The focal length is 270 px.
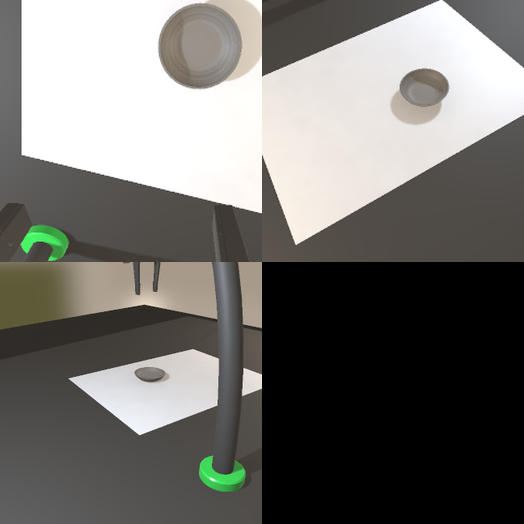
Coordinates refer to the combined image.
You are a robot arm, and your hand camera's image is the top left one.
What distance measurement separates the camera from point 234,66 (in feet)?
1.081

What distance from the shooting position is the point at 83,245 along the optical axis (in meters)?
0.605

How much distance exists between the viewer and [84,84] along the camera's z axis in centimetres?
41.3

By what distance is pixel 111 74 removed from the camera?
0.396 metres

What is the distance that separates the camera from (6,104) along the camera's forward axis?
18.04 inches
